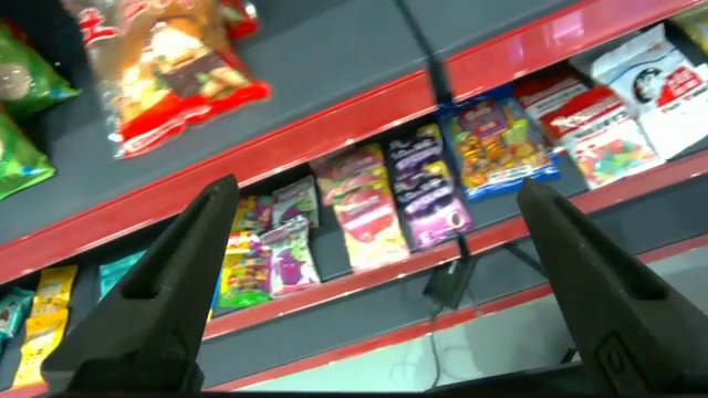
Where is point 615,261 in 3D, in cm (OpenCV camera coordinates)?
(6.2, 1.3, 8.6)

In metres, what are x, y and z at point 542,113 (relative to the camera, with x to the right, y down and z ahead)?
(0.357, -0.176, 0.688)

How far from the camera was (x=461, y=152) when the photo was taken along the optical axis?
696mm

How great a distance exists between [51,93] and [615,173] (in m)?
0.85

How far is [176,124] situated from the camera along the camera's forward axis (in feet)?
1.20

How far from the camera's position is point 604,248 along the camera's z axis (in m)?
0.09

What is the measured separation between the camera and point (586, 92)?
66.1cm

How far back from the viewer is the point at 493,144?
680mm

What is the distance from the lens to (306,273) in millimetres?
724

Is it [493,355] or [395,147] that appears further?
[493,355]

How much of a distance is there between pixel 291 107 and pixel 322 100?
32mm

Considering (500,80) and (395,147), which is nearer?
(500,80)

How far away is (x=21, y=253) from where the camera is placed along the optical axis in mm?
407

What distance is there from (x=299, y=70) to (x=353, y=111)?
84 millimetres

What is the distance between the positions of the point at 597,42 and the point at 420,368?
2.971 feet

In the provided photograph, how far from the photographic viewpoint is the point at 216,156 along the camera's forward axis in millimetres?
348

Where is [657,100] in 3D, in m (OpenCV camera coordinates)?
(0.518, -0.181, 0.616)

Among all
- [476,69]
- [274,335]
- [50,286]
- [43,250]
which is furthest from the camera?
[274,335]

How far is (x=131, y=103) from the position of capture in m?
0.36

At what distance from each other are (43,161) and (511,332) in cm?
104.2

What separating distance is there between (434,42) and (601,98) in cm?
49.0

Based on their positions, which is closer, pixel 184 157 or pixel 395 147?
pixel 184 157

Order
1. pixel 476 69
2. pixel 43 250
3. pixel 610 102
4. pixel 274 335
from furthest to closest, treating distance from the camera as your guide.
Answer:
pixel 274 335 → pixel 610 102 → pixel 43 250 → pixel 476 69
